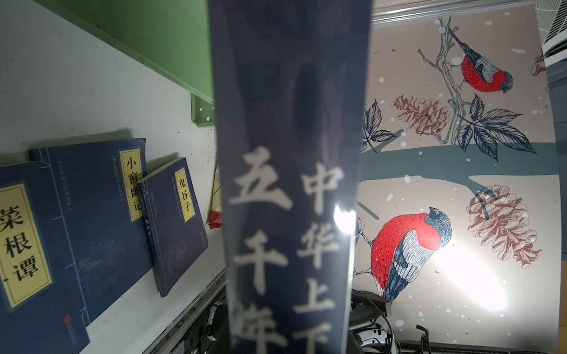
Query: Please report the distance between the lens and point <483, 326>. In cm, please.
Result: About 72.3 centimeters from the camera.
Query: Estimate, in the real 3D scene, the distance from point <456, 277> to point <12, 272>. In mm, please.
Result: Around 949 millimeters.
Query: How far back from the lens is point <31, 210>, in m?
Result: That's 0.204 meters.
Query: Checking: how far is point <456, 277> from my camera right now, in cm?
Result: About 72.0 centimeters.
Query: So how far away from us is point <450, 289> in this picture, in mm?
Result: 727 millimeters from the camera.
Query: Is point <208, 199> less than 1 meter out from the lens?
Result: yes
